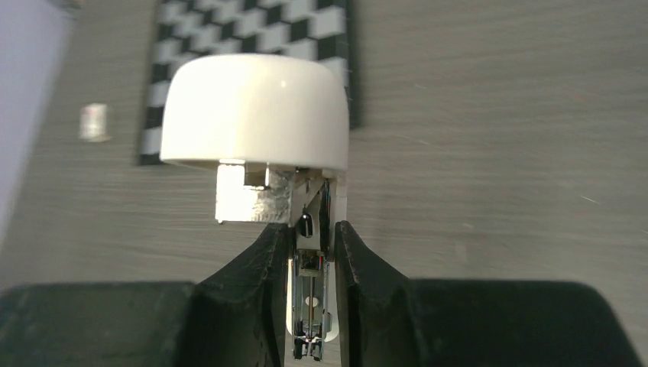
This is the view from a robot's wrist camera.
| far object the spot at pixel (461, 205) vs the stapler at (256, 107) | The spot at pixel (461, 205). |
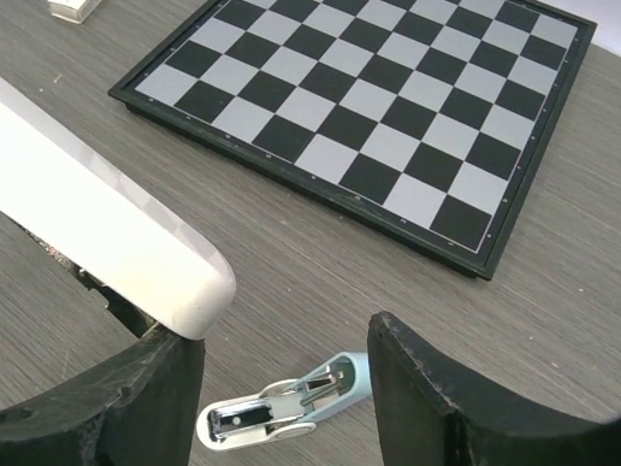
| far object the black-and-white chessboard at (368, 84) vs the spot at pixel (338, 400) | The black-and-white chessboard at (368, 84). |
